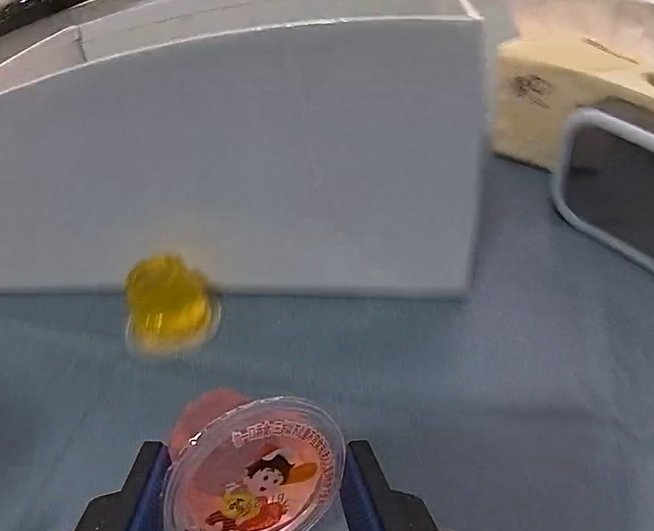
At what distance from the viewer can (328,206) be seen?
18.8 cm

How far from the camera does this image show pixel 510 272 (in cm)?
22.0

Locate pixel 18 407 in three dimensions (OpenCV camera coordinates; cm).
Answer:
(-14.1, 6.3, 18.0)

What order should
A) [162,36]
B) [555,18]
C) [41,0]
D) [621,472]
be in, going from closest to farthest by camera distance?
[621,472], [555,18], [162,36], [41,0]

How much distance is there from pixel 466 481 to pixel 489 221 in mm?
149

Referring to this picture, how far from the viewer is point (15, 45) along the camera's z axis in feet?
1.827

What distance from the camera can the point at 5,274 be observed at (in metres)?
0.237

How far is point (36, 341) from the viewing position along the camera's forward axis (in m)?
0.212

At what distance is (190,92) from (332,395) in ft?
0.407

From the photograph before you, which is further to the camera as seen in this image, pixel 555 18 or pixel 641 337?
pixel 555 18

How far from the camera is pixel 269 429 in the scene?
0.321ft

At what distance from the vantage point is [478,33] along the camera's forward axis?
0.137 meters

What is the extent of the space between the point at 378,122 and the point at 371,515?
0.126m

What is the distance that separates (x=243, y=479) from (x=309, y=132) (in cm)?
11.9

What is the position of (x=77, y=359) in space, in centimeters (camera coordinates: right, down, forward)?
(-11.7, 4.2, 20.1)

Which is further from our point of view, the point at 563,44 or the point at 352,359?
the point at 563,44

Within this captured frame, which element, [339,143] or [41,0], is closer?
[339,143]

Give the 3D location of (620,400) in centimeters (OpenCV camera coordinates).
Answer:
(11.9, 4.8, 16.0)

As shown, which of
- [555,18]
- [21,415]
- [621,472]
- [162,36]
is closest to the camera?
[621,472]

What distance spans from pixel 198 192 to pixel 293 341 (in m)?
0.074

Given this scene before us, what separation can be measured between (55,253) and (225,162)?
0.373 feet

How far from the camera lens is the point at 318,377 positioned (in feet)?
0.604

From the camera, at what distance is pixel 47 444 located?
165mm
